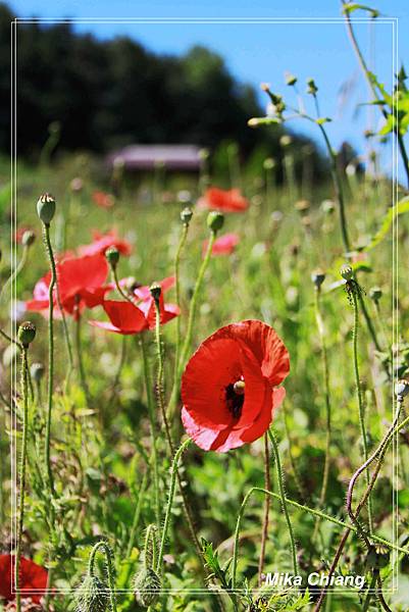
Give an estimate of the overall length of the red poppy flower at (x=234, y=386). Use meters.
0.073
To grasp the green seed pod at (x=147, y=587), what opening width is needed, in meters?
0.013
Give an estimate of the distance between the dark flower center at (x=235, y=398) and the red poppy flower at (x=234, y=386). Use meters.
0.007
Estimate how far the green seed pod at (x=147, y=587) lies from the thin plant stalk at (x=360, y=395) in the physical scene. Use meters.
0.150
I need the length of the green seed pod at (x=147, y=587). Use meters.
0.019
